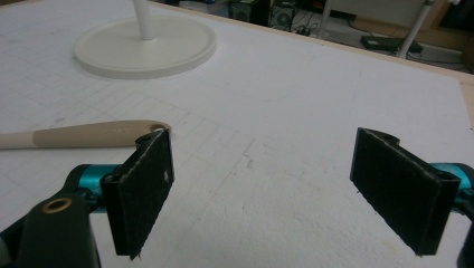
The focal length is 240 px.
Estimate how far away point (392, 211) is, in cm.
7.7
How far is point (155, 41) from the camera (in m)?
0.364
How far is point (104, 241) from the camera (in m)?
0.159
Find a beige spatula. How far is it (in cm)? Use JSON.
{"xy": [107, 134], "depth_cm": 21.4}
